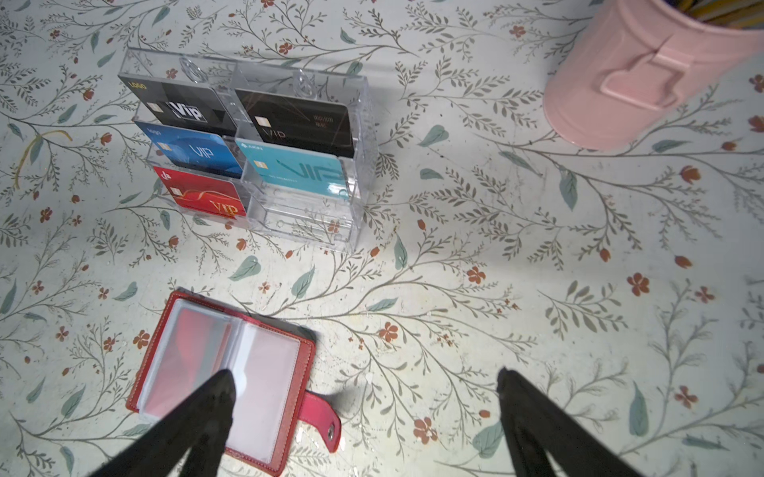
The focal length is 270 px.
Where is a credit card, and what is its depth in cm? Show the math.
Location: (293, 167)
Endpoints: (247, 158), (345, 178)
Size in pixels = √((345 − 247)² + (178 − 158)²) = 100 px
Physical size ≈ 8.6 cm
Distance = focal length × physical size / size in pixels = 270 × 8.6 / 100 = 23.2 cm
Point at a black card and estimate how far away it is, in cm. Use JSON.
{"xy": [308, 125], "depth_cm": 19.7}
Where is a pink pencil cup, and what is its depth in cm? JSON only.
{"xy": [646, 57], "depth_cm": 16.4}
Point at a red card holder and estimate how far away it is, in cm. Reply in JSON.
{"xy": [205, 338], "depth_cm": 24.4}
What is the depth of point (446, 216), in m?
0.253
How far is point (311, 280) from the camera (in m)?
0.256
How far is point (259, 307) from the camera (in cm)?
25.8
